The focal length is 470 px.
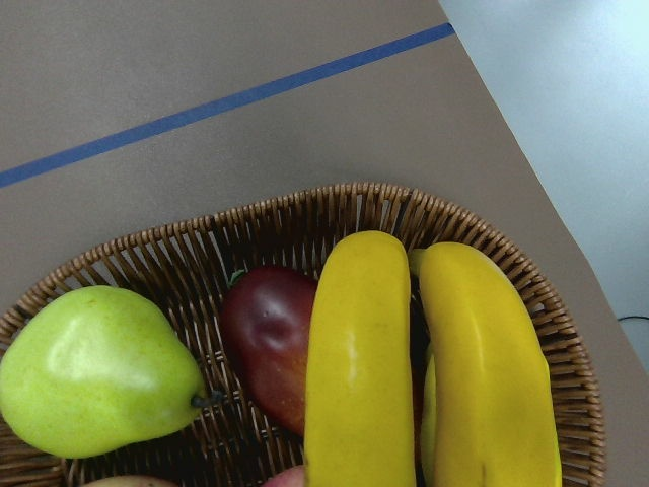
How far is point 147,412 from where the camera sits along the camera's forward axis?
7.35 inches

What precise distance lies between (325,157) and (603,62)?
1233 mm

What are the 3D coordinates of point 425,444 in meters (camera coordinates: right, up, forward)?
(0.042, -0.085, 0.196)

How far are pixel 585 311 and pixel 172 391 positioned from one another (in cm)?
23.8

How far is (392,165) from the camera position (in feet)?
0.981

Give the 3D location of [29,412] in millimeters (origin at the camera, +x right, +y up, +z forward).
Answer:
(-119, -69, 188)

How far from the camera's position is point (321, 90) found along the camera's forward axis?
31.0 cm

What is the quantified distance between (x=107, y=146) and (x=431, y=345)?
0.748ft

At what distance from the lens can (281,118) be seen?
30.3 centimetres

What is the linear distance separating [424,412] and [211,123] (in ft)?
0.698

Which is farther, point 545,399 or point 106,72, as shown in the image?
point 106,72

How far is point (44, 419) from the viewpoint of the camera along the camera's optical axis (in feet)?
0.616

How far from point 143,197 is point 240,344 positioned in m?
0.126

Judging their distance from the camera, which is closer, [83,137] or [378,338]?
[378,338]

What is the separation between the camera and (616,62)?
1209 mm

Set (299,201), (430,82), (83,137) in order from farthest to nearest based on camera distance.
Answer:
(430,82) > (83,137) > (299,201)

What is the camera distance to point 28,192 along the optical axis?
28.2 cm

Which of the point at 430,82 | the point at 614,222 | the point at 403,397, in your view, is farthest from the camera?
the point at 614,222

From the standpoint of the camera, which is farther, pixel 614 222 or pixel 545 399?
pixel 614 222

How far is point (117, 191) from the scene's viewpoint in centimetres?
28.5

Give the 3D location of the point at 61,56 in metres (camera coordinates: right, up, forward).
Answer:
(-0.173, 0.122, 0.306)

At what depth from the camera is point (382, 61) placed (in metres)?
0.318

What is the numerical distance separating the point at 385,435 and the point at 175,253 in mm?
146
